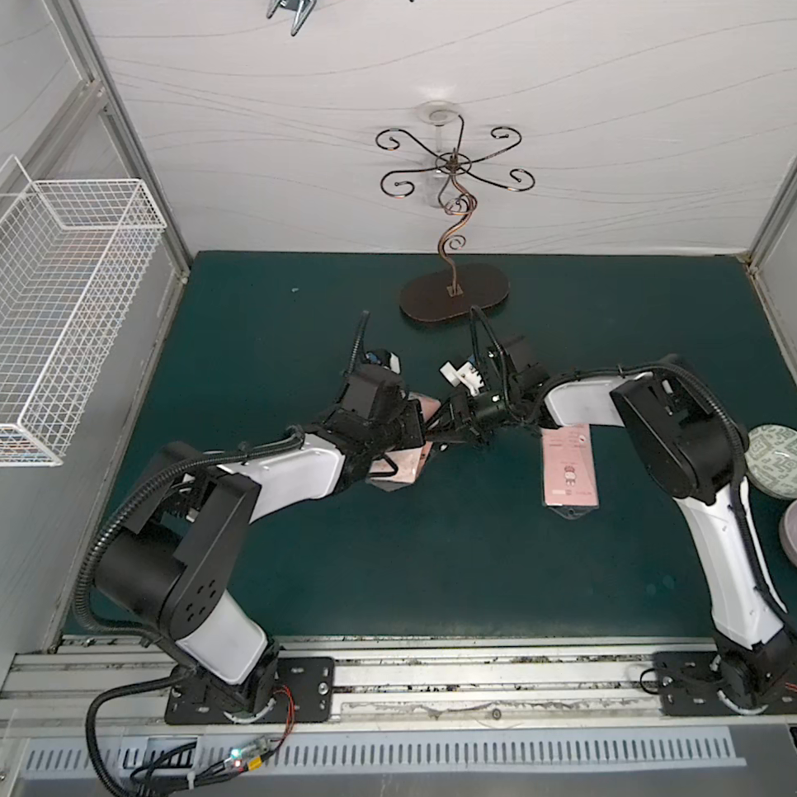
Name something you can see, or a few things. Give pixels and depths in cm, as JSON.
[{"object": "brown metal hook stand", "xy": [467, 292], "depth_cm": 116.8}]
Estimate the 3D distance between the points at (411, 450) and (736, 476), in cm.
42.7
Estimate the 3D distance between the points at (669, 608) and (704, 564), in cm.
21.9
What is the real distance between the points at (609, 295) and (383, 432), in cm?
58.7
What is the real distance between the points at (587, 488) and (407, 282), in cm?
51.2
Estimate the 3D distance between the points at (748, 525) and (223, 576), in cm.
50.7
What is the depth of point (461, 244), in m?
1.07
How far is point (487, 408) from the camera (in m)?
0.92
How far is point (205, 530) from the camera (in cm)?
46.5
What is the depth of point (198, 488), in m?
0.52
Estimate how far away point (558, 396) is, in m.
0.78
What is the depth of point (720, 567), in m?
0.63
